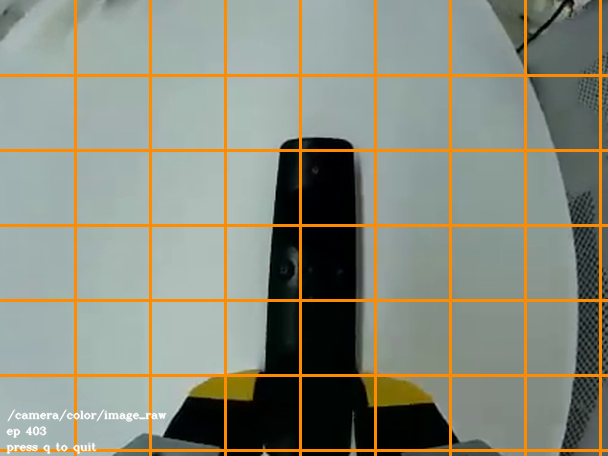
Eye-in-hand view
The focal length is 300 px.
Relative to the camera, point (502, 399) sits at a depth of 114 mm.
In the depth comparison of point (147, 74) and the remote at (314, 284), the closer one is the remote at (314, 284).
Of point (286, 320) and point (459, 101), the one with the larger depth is point (459, 101).
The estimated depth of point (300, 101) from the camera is 175 mm.
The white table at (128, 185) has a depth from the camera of 165 mm.
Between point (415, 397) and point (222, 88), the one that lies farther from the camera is point (222, 88).
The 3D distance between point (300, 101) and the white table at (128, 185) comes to 121 mm.
